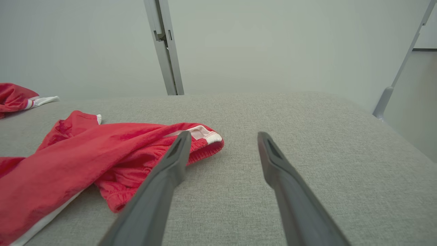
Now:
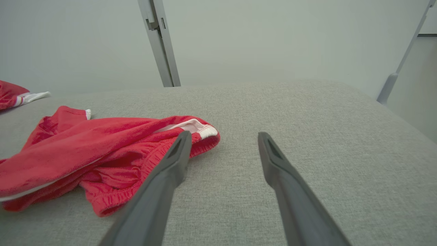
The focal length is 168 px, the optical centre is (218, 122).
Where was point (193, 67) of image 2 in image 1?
[196, 76]
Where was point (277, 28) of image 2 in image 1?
[278, 42]
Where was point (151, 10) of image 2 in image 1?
[159, 23]
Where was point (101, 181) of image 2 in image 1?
[115, 180]
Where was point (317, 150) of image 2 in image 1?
[312, 158]
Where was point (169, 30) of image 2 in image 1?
[175, 42]
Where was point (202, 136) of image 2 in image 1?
[208, 142]
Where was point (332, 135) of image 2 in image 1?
[326, 144]
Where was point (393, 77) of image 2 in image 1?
[389, 90]
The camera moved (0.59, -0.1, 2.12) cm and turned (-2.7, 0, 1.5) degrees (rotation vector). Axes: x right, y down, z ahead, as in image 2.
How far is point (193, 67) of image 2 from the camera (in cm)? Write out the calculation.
In image 1: (196, 76)
Lens distortion: small
Corrected for the turn = (196, 76) rotated by (2.7, 0, -1.5) degrees = (194, 68)
Parallax in x = 194 - 193 = 1 px, too small to triangulate
Estimated depth ≈ 68.8 cm
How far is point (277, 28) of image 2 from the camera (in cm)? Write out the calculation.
In image 1: (278, 42)
Lens distortion: small
Corrected for the turn = (278, 42) rotated by (2.7, 0, -1.5) degrees = (277, 30)
Parallax in y = 30 - 28 = 2 px, too small to triangulate
Estimated depth ≈ 60.1 cm
